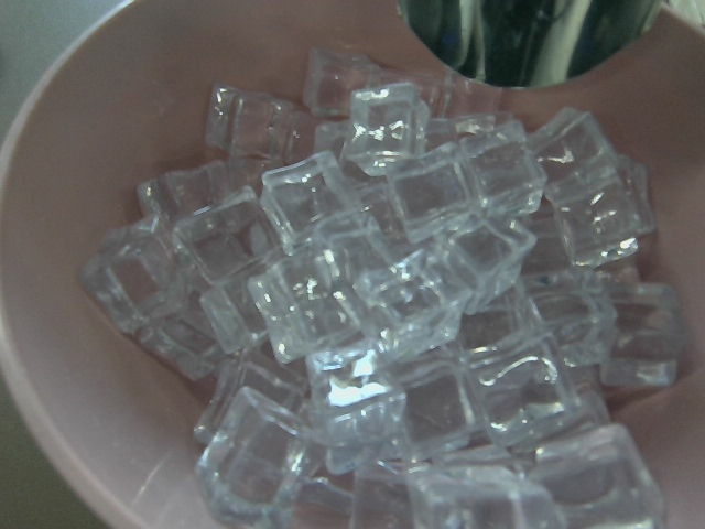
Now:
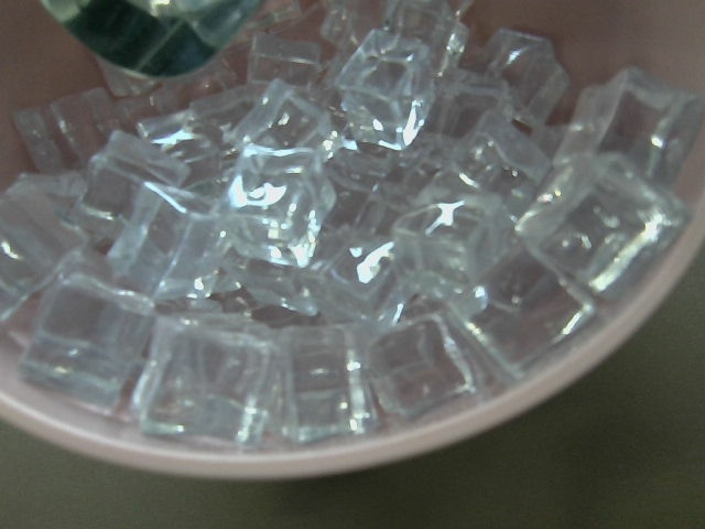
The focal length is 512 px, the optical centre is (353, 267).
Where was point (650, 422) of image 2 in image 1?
out of view
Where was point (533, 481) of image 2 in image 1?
out of view
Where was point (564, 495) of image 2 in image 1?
out of view
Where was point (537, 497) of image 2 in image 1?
out of view
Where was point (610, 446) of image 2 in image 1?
out of view
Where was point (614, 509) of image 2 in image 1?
out of view
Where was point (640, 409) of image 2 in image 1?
out of view
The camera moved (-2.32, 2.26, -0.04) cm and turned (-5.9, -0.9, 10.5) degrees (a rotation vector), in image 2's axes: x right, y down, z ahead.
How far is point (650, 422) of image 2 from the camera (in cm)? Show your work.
Match in image 1: out of view, so can't triangulate
Estimated depth: about 16.8 cm
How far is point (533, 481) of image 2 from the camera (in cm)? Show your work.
Match in image 1: out of view, so can't triangulate
Estimated depth: about 16.2 cm
